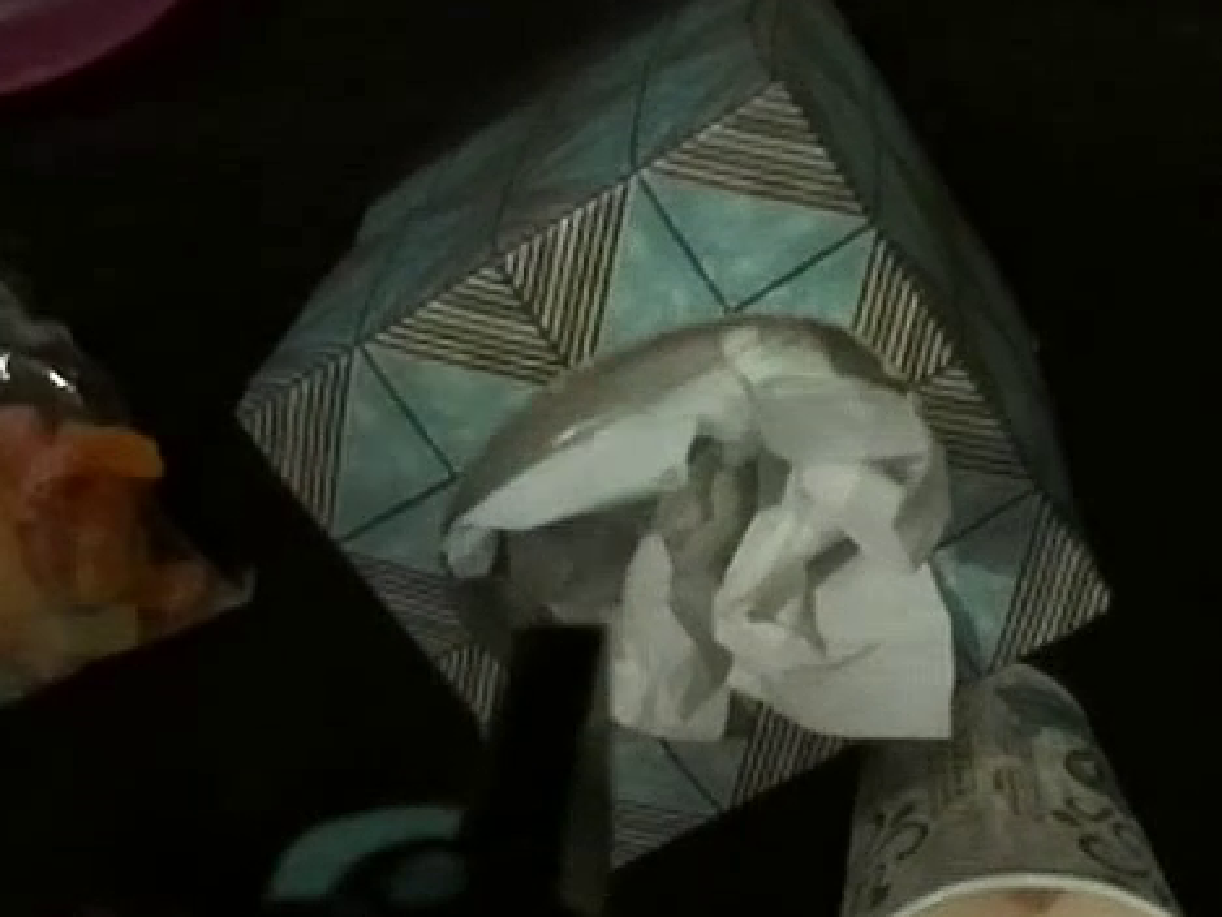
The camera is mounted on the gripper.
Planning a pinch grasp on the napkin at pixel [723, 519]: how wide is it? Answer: 8.2 cm
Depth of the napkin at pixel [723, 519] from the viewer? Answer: 30.8 cm
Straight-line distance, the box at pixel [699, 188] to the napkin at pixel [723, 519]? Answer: 5.3 cm
